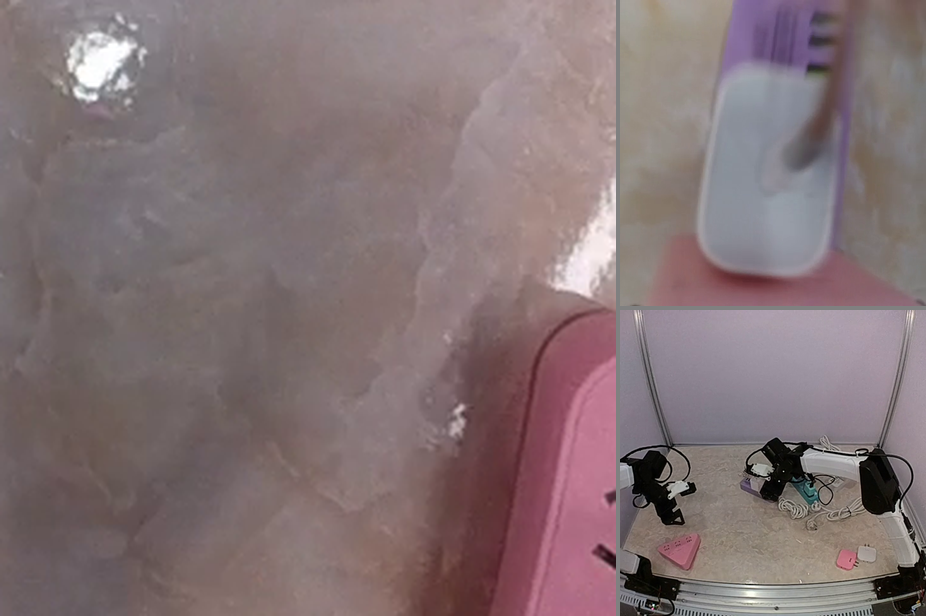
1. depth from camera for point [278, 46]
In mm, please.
156 mm
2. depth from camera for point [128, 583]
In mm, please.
175 mm
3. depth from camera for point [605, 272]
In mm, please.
171 mm
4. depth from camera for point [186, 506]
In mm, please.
173 mm
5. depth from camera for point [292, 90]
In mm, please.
158 mm
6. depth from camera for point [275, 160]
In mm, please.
160 mm
